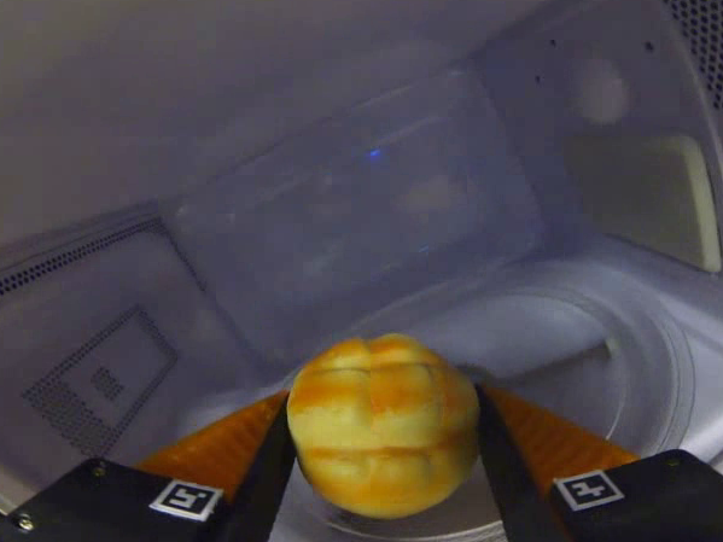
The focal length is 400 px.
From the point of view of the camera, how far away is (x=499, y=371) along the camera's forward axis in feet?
0.62

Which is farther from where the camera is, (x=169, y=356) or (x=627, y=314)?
(x=169, y=356)

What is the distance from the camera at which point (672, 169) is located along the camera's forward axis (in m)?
0.12

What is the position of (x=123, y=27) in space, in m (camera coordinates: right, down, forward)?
(-0.062, -0.068, 0.067)

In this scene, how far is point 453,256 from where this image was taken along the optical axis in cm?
28.8

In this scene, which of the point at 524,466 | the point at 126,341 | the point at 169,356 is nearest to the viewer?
the point at 524,466

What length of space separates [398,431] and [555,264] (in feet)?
0.62

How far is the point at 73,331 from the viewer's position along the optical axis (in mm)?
164

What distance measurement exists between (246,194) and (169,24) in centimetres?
19.2

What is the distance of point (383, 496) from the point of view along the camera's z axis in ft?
0.32

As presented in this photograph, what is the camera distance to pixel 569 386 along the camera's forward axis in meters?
0.15

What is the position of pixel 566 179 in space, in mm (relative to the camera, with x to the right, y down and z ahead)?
(125, -62, 212)

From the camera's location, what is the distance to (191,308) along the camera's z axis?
270 mm

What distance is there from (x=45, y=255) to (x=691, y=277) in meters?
0.31

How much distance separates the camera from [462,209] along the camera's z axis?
10.94 inches

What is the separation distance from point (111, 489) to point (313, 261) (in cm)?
23.7

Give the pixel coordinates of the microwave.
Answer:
[345,30]

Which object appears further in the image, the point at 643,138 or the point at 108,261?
the point at 108,261

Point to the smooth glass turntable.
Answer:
[623,369]
